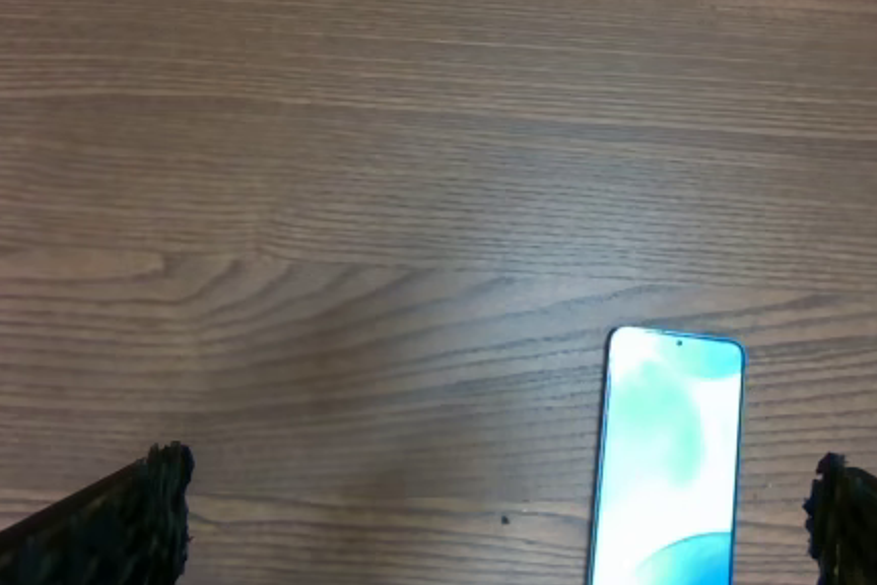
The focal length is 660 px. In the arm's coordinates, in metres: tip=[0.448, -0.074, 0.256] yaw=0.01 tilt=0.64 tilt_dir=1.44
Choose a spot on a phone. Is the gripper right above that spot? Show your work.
Phone: at (675, 372)
Spot straight below the gripper: (451, 410)
Offset right in the picture ≈ 0.118 m
Offset up in the picture ≈ 0.021 m
Picture right, in the arm's axes = (cos(yaw), sin(yaw)) = (cos(0.01), sin(0.01)) = (1.000, 0.010)
Picture up, in the arm's axes = (-sin(yaw), cos(yaw)) = (-0.010, 1.000)
Move = offset right * picture right + offset up * picture up = 0.118 * (1.000, 0.010) + 0.021 * (-0.010, 1.000) = (0.118, 0.022) m
Goal = tip + move = (0.448, -0.074) + (0.118, 0.022) = (0.566, -0.052) m
Distance to move = sqrt(0.118^2 + 0.022^2) = 0.120 m
Lined up (within 0.02 m)? 0.120 >= 0.02, so no
